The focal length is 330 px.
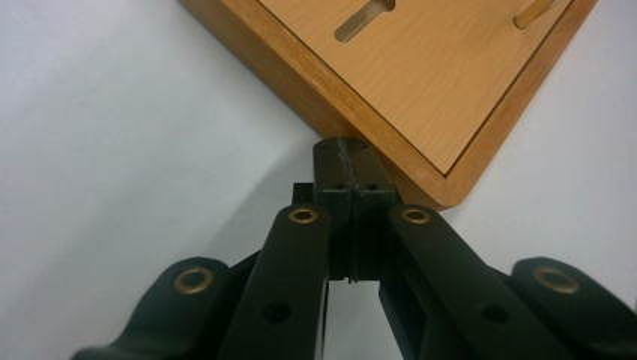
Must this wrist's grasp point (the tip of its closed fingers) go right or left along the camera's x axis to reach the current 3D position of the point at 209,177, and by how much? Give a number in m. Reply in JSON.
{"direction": "left", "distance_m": 0.039}

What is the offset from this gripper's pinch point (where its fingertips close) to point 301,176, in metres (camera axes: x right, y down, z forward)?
(-0.011, 0.003, 0.002)

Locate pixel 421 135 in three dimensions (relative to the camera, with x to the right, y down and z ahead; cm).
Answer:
(3.2, -1.4, 10.3)

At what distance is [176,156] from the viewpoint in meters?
0.100

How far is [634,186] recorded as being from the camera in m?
0.151

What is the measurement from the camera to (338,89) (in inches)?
3.97

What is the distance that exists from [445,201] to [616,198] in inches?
4.38

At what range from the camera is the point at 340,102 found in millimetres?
99

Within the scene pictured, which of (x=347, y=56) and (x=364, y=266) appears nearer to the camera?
(x=364, y=266)

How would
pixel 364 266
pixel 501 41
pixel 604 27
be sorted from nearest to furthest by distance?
pixel 364 266 < pixel 501 41 < pixel 604 27

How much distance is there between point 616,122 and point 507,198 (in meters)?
0.086

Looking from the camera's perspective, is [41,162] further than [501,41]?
No

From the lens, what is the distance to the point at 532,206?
133 mm

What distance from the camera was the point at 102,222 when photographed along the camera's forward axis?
9.0 cm

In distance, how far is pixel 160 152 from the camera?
0.326 ft

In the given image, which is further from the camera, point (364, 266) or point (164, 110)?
point (164, 110)

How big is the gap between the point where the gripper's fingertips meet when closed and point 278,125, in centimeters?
2.4

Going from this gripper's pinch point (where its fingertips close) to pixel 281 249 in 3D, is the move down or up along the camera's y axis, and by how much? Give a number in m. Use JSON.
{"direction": "down", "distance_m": 0.017}

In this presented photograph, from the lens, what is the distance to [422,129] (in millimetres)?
106

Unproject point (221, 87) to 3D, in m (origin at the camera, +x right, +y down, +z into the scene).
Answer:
(-0.033, -0.031, 0.110)

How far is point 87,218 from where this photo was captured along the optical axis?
0.294 ft

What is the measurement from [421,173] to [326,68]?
0.142ft

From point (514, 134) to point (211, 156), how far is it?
12.5 cm

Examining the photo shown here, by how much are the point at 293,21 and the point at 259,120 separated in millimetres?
33

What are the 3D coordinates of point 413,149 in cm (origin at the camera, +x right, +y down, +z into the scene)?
(2.8, -0.9, 9.7)

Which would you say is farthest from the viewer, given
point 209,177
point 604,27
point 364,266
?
point 604,27

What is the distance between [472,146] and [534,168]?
0.051 m
